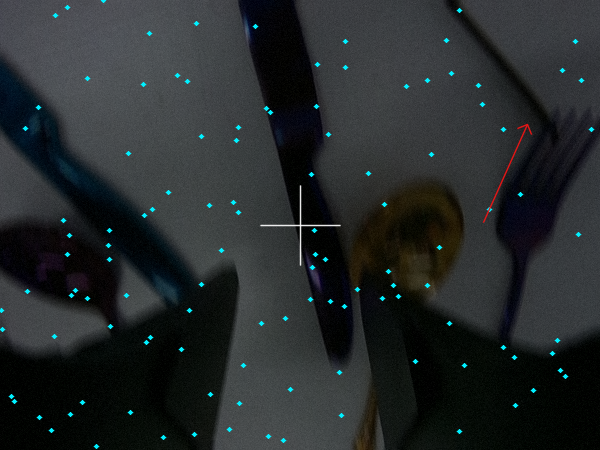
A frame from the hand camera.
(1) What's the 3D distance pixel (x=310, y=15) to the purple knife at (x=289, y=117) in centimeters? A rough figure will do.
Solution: ~4 cm
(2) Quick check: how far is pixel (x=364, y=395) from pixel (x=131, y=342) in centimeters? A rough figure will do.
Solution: About 15 cm.
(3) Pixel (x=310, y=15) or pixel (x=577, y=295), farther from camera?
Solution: I think pixel (x=577, y=295).
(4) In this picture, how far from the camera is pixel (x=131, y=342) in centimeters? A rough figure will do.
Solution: I'd say 8 cm.
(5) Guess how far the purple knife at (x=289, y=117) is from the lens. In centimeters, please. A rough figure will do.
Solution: I'd estimate 14 cm.
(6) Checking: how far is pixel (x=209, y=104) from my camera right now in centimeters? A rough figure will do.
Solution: Its depth is about 15 cm.
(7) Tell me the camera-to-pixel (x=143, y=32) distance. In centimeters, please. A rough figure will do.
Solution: Looks like 14 cm.
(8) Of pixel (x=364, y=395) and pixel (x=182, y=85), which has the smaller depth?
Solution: Pixel (x=182, y=85), it seems.
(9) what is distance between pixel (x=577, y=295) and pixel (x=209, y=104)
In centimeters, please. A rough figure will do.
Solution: Roughly 18 cm.
